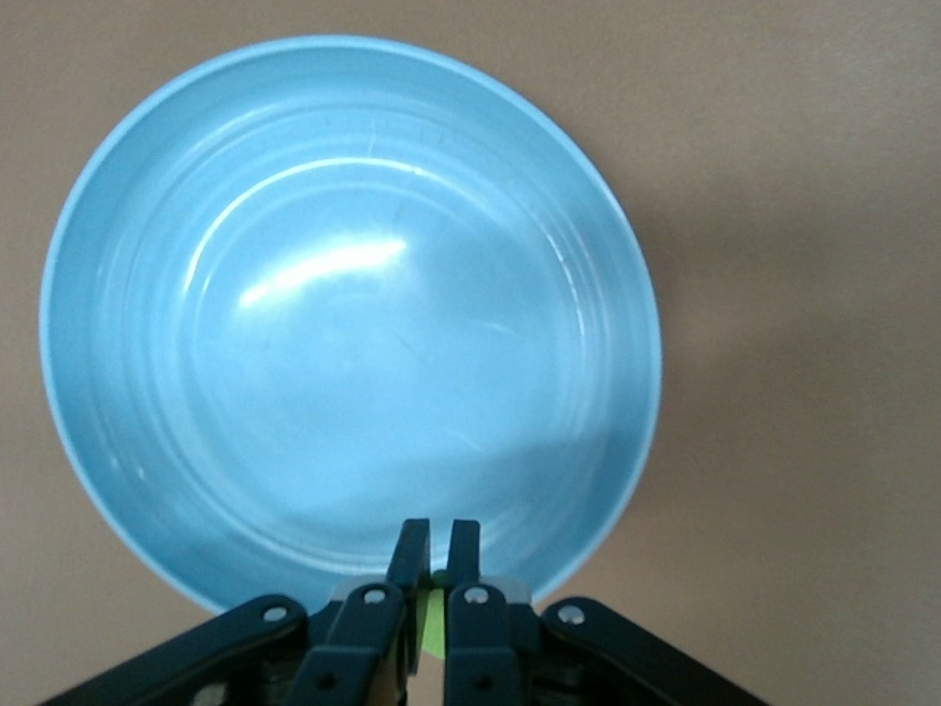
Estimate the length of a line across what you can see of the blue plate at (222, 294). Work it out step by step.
Real size ≈ 19.5 cm
Opposite edges: (40, 336), (656, 307)
Size in the image = √((656 − 40)² + (336 − 307)²) = 617 px
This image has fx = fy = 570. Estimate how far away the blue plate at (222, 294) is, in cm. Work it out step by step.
Depth = focal length × real size ÷ size in the image = 570 × 19.5 ÷ 617 = 18.0 cm
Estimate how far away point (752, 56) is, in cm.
17.9
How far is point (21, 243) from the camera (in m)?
0.205
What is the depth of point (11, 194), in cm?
20.2
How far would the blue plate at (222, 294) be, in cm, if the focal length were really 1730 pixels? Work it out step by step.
Depth = focal length × real size ÷ size in the image = 1730 × 19.5 ÷ 617 = 54.7 cm
